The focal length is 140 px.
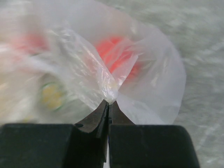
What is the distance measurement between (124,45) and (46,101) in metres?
0.208

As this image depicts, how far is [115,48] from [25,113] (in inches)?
9.59

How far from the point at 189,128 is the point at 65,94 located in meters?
0.256

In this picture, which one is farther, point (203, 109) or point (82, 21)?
point (82, 21)

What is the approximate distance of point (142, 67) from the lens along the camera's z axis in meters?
0.256

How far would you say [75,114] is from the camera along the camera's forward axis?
0.984ft

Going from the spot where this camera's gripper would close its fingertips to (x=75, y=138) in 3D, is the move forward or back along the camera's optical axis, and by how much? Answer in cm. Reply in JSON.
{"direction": "back", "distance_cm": 11.2}

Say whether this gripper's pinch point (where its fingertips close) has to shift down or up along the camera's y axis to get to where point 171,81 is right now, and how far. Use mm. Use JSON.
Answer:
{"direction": "up", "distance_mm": 21}

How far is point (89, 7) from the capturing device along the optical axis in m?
0.269

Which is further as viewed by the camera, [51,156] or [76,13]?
[76,13]

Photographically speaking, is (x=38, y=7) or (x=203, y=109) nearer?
(x=203, y=109)

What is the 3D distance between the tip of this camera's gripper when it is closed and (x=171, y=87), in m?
0.149

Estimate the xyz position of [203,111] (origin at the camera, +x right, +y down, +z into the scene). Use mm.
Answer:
(158, 50, 242)

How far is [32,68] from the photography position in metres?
0.287

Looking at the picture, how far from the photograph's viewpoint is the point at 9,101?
0.298 meters

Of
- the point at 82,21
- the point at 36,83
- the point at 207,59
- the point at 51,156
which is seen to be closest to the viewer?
the point at 51,156

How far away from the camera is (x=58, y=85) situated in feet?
0.977

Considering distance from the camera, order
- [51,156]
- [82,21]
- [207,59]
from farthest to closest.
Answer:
[82,21] > [207,59] > [51,156]

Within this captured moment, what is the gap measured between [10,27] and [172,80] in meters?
0.354

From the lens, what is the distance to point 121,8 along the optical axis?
0.256 meters

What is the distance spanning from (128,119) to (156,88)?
18.7cm

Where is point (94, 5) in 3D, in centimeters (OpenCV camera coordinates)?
(-4.0, -15.2, 26.7)

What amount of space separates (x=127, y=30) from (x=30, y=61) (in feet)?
0.687

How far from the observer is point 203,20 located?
0.228 meters

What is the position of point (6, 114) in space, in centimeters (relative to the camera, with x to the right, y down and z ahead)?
(-24.0, 6.8, 30.0)

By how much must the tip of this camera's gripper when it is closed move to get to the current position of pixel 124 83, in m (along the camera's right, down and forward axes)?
(0.024, -0.017, 0.119)

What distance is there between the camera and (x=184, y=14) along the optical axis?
233 millimetres
